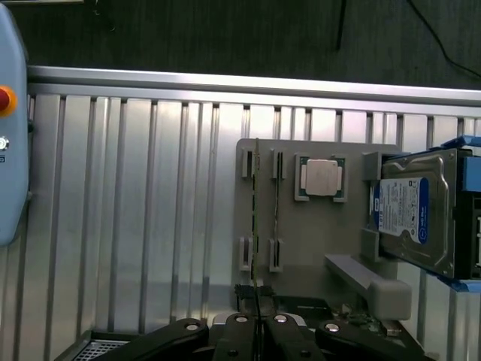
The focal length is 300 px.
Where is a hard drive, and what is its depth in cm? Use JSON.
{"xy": [426, 210], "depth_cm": 25.7}
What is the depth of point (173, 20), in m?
1.225
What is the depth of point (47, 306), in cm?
37.5
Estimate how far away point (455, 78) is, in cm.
125.5
